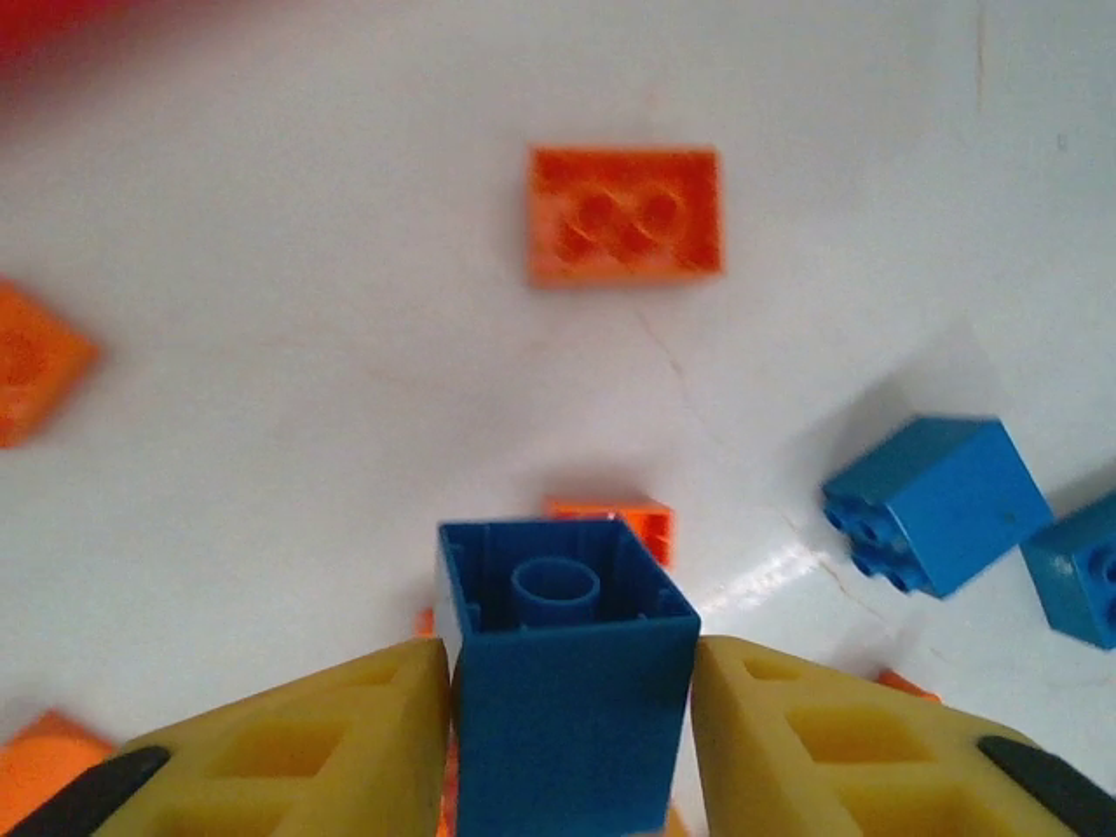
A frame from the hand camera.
The horizontal direction the blue four-stud lego seen at (1071,557) must move in the image to reach the blue brick seen at (571,635) is left.
the depth move for the blue brick seen at (571,635) to reach the small orange brick seen at (621,217), relative to the camera, is farther
Pushing the blue brick seen at (571,635) to the blue four-stud lego seen at (1071,557) moves it, in depth from the camera, farther
Left/right direction to push the small orange brick seen at (621,217) to the blue four-stud lego seen at (1071,557): right.
In image terms, the vertical direction the small orange brick seen at (621,217) must move to reach the blue brick seen at (571,635) is down.
For the small orange brick seen at (621,217) versus the blue four-stud lego seen at (1071,557) in the camera frame, the vertical direction is up.
